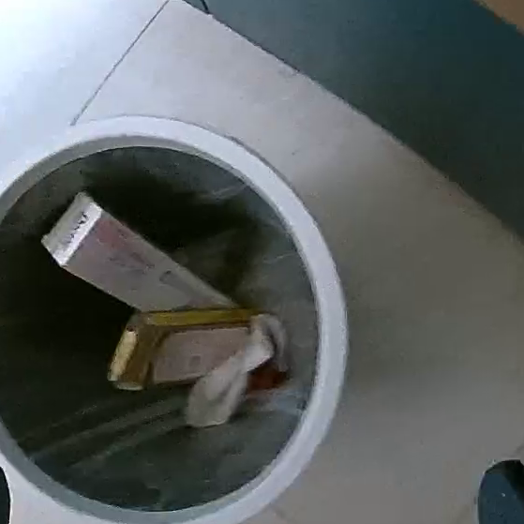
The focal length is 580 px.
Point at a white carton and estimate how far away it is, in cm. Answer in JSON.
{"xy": [87, 242], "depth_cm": 33.5}
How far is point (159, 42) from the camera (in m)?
0.542
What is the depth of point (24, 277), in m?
0.360
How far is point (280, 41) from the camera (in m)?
0.430
